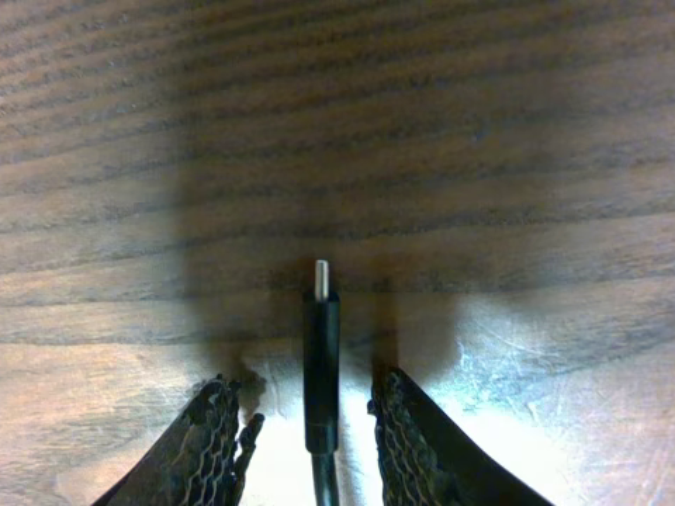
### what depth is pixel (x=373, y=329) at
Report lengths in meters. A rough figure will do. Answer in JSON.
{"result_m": 0.09}

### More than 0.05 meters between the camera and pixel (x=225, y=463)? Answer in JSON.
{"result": true}

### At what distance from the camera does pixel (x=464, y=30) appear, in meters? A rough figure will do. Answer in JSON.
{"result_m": 0.07}

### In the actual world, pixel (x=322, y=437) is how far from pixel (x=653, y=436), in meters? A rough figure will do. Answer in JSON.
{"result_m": 0.07}

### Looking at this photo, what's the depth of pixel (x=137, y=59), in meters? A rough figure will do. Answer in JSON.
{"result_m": 0.08}

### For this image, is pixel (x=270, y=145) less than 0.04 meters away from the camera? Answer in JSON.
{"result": false}

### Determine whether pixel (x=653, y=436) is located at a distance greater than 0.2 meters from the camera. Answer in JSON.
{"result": false}

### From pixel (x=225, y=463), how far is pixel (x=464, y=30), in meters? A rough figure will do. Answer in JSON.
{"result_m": 0.09}

